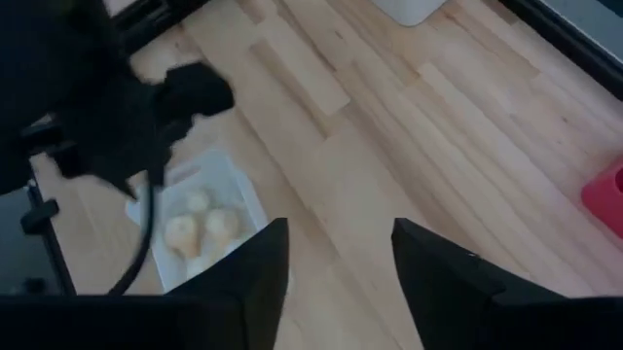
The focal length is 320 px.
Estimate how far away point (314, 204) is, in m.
0.409
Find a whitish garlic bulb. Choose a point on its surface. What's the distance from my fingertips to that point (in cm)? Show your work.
Where the fingertips would meet: at (345, 231), depth ≈ 10.9 cm
Whitish garlic bulb: at (221, 220), depth ≈ 40.1 cm
Forward = object depth - fingertip depth = 40.1 - 10.9 = 29.2 cm
Right of the fingertips ≈ -12.9 cm
Down from the fingertips ≈ 3.6 cm
Straight-line distance = √(forward² + right² + down²) = √(29.2² + (-12.9)² + 3.6²) = 32.1 cm
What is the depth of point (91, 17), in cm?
18.1
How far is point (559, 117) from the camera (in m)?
0.384
